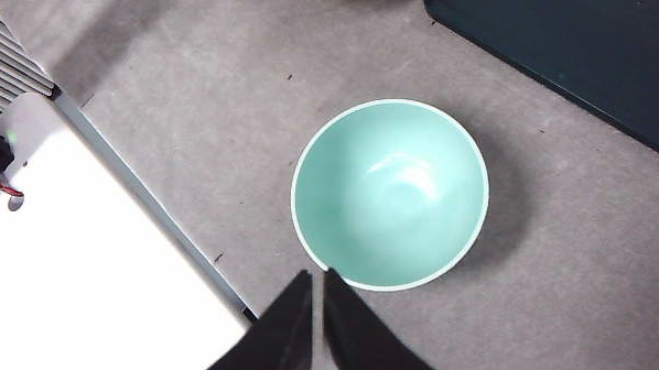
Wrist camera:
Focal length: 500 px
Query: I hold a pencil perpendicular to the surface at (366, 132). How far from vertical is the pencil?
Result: 74°
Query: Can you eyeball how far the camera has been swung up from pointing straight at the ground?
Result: 25°
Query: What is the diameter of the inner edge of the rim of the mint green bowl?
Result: 110 millimetres
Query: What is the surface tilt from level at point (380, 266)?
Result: 58°
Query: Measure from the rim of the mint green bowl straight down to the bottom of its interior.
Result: 58 millimetres
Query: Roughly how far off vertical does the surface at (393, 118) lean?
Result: 16°
